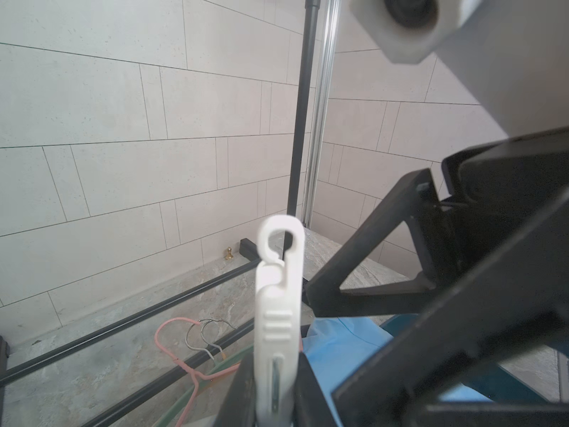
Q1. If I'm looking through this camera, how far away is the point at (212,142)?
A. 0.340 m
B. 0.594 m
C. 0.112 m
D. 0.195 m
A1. B

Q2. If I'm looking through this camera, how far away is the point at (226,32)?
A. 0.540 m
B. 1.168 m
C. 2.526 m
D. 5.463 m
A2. A

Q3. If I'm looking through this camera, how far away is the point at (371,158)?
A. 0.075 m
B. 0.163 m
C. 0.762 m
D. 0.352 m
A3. C

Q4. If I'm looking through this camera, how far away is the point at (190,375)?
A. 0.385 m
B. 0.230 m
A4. A

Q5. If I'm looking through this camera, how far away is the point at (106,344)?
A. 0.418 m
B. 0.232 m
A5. A

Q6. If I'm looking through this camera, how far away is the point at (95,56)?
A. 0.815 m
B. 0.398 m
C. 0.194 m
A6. B

